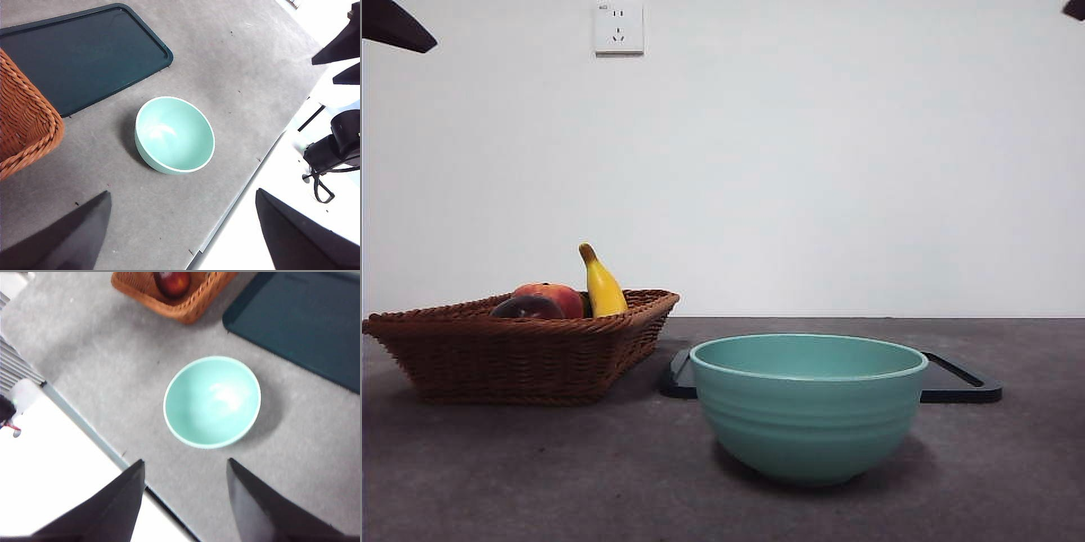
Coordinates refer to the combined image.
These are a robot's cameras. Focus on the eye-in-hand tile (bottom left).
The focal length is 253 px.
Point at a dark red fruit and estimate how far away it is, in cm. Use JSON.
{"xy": [173, 282], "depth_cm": 42.0}
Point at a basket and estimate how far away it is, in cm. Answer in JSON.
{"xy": [186, 303], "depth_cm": 36.8}
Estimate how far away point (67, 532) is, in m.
0.068
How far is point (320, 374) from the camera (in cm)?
32.6
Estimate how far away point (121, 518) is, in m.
0.090
